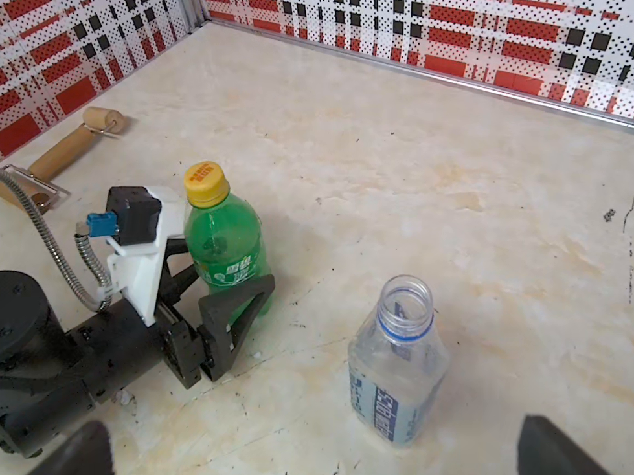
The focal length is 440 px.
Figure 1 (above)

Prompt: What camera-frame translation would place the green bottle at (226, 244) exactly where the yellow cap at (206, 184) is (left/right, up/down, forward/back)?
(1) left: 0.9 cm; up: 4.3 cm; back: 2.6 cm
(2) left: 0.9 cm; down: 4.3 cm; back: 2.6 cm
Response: 1

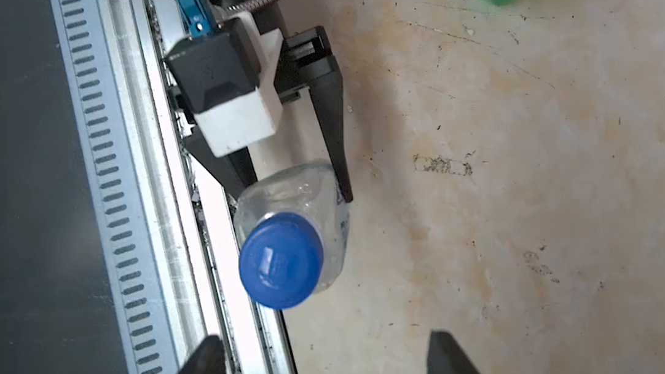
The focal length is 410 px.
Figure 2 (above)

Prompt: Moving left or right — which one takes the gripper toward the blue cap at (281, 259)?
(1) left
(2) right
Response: 1

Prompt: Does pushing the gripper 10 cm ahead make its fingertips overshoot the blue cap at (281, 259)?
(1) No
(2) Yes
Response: 2

